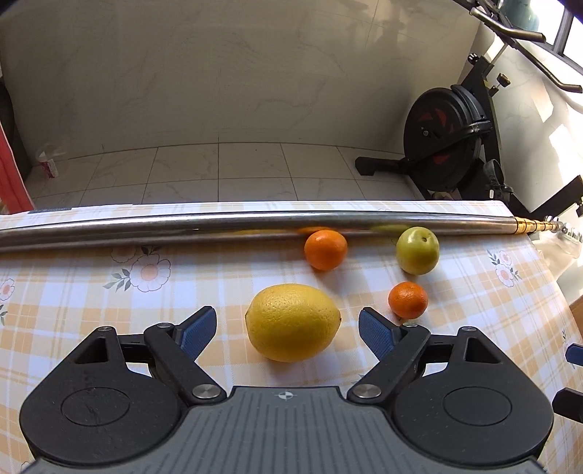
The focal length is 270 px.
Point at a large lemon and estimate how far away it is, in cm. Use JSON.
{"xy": [292, 321], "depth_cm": 16.1}
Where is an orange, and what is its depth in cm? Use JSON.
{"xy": [327, 247], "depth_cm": 23.2}
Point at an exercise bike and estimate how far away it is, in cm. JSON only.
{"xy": [450, 124], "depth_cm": 87.5}
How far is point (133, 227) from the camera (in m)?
0.219
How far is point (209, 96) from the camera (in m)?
1.001
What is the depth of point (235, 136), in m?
1.188
